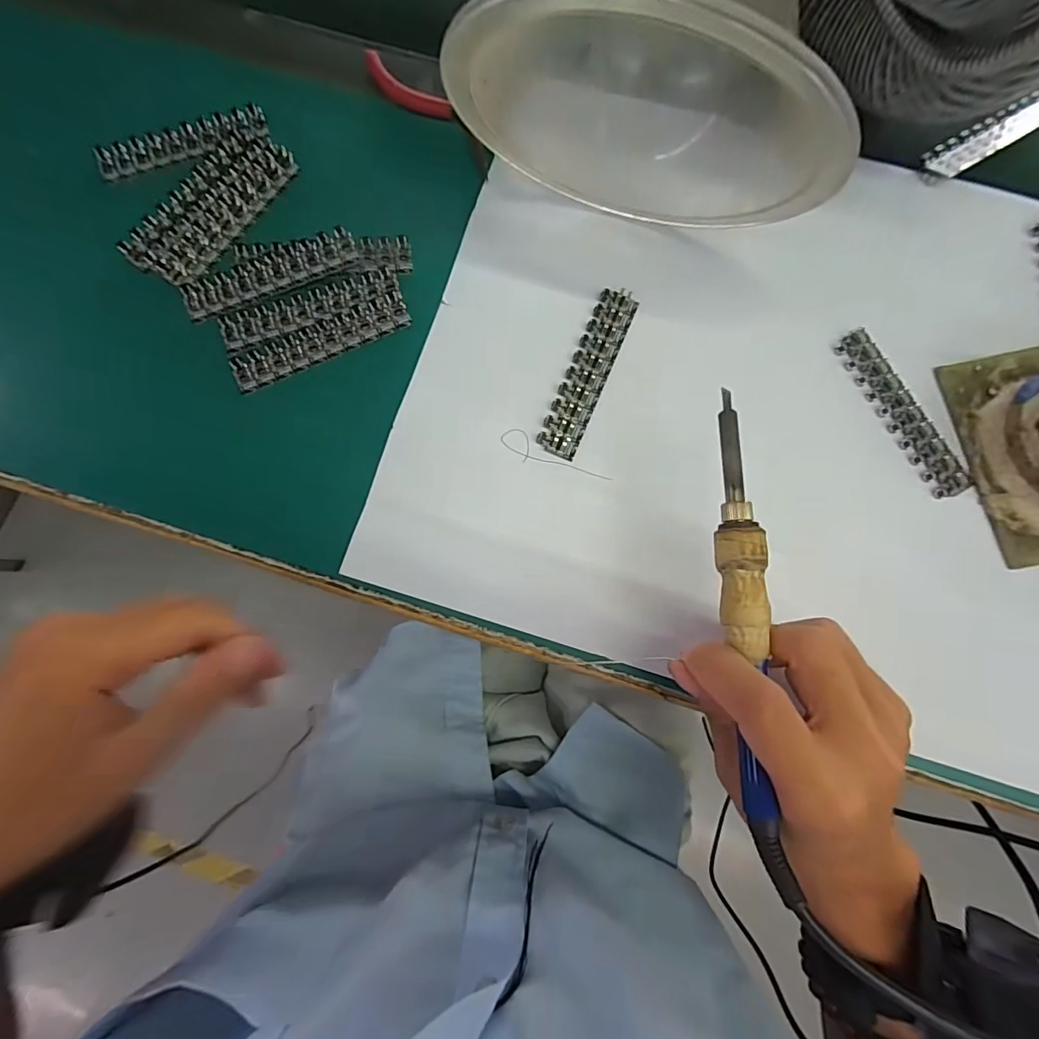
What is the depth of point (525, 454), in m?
0.27
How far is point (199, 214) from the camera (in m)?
0.29
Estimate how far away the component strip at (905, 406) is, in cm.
27.3
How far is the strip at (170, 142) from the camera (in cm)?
30.3
